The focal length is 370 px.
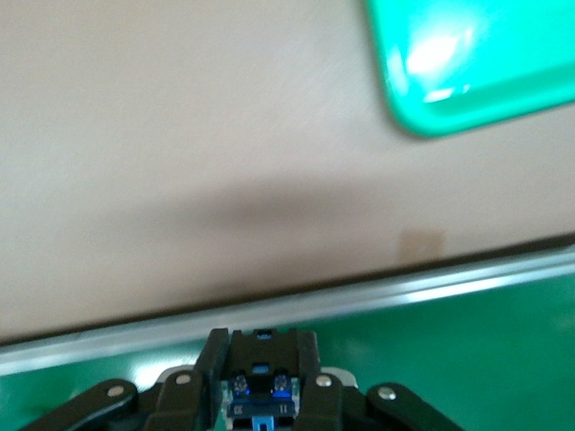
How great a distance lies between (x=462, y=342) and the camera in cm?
21.5

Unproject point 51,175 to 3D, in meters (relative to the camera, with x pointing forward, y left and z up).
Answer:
(0.258, 0.166, 0.028)

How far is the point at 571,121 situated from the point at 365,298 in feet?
0.56

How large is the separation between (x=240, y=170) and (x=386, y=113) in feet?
0.33

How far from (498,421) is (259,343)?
17.8 cm

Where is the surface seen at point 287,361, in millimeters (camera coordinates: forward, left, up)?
(134, 0, -54)

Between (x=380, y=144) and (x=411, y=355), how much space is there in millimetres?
132

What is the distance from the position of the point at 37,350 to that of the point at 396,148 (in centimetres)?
25.8

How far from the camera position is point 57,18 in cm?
23.7

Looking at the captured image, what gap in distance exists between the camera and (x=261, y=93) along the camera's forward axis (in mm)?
236

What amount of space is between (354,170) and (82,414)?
192 millimetres

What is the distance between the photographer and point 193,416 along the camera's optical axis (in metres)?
0.10

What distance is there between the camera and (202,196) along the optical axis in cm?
25.2

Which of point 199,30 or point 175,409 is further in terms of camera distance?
point 199,30

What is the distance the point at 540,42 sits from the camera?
21.6 cm

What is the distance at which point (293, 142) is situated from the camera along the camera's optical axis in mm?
240

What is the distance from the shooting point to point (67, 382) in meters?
0.25

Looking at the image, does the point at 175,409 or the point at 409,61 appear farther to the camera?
the point at 409,61

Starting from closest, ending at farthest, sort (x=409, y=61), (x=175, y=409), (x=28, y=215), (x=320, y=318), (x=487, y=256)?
(x=175, y=409) → (x=320, y=318) → (x=409, y=61) → (x=487, y=256) → (x=28, y=215)

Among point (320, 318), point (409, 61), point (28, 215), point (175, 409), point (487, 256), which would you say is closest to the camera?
point (175, 409)

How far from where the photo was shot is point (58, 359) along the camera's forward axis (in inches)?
8.55

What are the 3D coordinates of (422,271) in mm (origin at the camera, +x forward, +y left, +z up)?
(250, -92, -39)

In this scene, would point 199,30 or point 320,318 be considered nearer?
point 320,318
